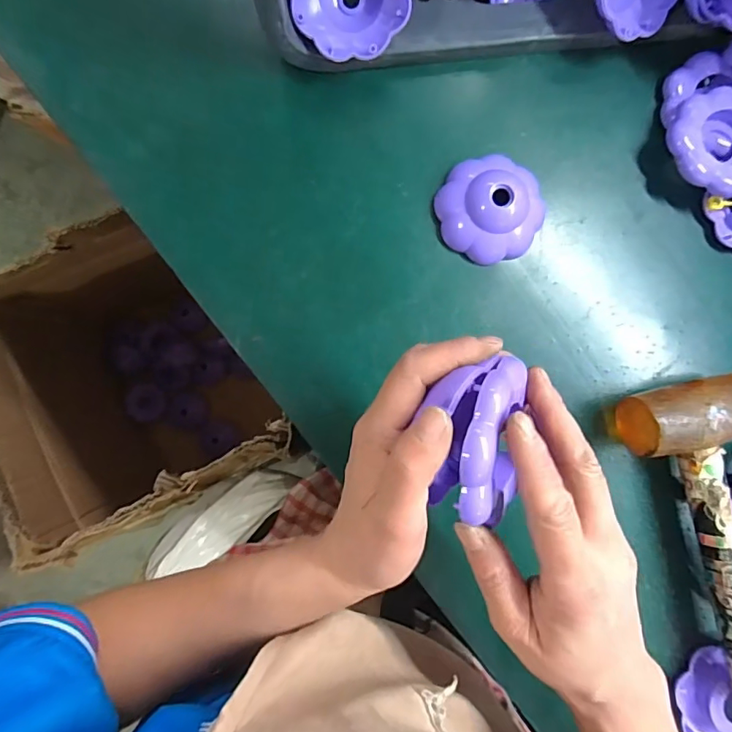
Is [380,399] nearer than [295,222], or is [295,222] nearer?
[380,399]

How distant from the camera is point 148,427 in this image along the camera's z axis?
1083 millimetres

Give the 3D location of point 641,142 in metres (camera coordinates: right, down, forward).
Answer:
(0.230, -0.187, 0.397)

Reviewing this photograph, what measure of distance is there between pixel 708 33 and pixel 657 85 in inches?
1.97

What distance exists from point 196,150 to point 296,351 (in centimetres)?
18.3

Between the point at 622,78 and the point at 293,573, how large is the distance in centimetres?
45.6

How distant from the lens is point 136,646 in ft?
0.908

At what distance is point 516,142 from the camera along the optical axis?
15.45 inches

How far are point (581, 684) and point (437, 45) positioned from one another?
0.436 m

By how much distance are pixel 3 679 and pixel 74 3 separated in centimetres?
45.3

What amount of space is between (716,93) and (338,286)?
33.3 cm

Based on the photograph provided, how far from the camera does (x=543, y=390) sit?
248mm

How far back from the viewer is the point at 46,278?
27.94 inches

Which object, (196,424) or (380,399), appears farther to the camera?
(196,424)

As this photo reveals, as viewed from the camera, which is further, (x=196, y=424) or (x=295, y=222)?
(x=196, y=424)

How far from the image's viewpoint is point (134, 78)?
0.379 m

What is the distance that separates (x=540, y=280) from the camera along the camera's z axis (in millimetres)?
390

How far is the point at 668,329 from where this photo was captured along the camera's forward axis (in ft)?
1.290

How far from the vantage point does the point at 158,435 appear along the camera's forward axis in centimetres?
108.9

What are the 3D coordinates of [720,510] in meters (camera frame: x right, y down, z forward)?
(0.255, 0.103, 0.354)

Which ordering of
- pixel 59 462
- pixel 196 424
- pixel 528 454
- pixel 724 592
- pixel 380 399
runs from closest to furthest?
pixel 528 454 → pixel 380 399 → pixel 724 592 → pixel 59 462 → pixel 196 424

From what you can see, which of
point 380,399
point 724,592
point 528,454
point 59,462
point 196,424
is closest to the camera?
point 528,454

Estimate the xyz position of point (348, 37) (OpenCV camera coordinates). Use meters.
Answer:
(-0.013, -0.249, 0.356)
